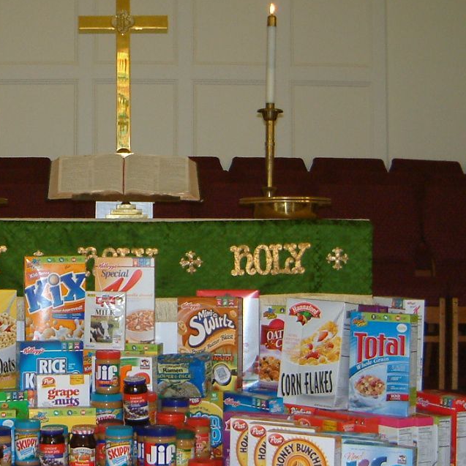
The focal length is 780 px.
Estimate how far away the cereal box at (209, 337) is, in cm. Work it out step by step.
Edges: (213, 297), (213, 389)
Actual span ≈ 29.8 cm
Apparent span = 389 − 297 = 92 px
Distance = focal length × actual span ÷ apparent span = 780 × 29.8 ÷ 92 = 252.7 cm
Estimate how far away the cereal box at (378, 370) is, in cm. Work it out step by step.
Edges: (382, 312), (382, 415)
Actual span ≈ 30.4 cm
Apparent span = 415 − 312 = 103 px
Distance = focal length × actual span ÷ apparent span = 780 × 30.4 ÷ 103 = 230.2 cm
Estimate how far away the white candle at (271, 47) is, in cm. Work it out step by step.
Edges: (272, 3), (270, 104)
Actual span ≈ 35.3 cm
Apparent span = √((272 − 270)² + (104 − 3)²) = 101 px
Distance = focal length × actual span ÷ apparent span = 780 × 35.3 ÷ 101 = 272.6 cm
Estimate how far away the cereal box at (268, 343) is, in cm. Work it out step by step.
Edges: (276, 304), (261, 390)
Actual span ≈ 28.3 cm
Apparent span = √((276 − 261)² + (390 − 304)²) = 87 px
Distance = focal length × actual span ÷ apparent span = 780 × 28.3 ÷ 87 = 253.7 cm
